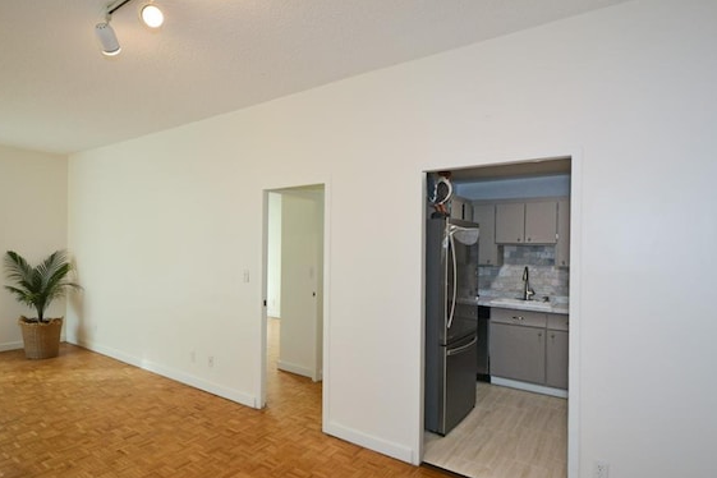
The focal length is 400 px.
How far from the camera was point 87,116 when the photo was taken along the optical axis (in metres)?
4.17

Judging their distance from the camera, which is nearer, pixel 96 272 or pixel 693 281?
pixel 693 281

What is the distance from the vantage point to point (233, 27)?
2367 mm

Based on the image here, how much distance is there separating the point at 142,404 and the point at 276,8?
366cm

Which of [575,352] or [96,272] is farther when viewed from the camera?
[96,272]

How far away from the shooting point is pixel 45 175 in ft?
19.5

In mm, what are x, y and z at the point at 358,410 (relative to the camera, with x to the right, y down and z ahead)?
(-1, 1321, 3108)

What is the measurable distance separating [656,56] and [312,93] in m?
2.35

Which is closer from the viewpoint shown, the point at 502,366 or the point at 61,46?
the point at 61,46

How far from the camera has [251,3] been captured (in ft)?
6.93

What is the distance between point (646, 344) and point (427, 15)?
2.13 m

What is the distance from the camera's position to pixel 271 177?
11.9ft

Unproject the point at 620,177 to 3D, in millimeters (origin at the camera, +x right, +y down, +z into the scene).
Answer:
(1404, -334, 2156)

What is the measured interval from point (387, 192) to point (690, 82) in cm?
178

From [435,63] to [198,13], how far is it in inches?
60.2

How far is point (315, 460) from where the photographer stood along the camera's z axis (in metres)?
2.85

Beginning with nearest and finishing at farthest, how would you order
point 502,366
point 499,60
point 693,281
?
point 693,281 < point 499,60 < point 502,366

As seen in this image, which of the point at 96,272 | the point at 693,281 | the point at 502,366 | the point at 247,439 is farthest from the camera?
the point at 96,272

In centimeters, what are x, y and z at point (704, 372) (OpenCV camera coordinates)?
(167, 64, 197)

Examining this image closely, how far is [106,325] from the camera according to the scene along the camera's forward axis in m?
5.45

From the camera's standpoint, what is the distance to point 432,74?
9.06 feet

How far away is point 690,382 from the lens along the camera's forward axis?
200 centimetres

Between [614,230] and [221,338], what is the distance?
3510 millimetres
